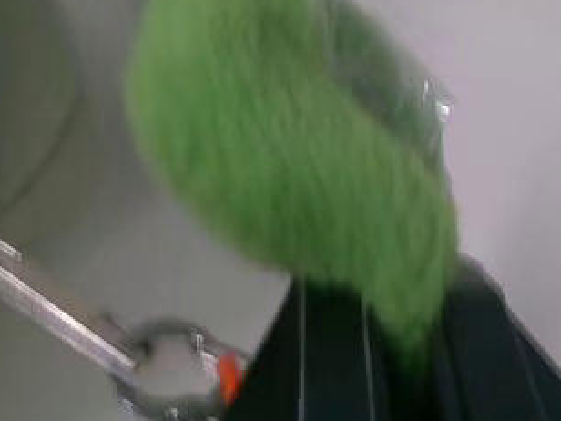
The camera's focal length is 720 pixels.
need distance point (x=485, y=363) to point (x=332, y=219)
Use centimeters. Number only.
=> 1.9
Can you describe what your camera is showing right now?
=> A blurry close-up shows a fuzzy green object by dark gripper fingers, with a metallic item with a rounded end and a bit of orange below it on a pale surface.
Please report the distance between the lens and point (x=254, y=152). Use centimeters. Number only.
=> 6.8
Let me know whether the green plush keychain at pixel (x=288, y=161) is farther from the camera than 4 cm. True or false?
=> True
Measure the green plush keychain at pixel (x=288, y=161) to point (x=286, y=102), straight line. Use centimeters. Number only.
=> 0.6
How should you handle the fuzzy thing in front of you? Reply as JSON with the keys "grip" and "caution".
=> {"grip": "close gently around the soft body", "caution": "avoid pulling hard on the fuzzy material"}
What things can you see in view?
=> I can see a fuzzy green object, dark gripper fingers, a shiny metallic item, a small orange piece and a pale surface.
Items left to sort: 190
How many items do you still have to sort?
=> 190 items
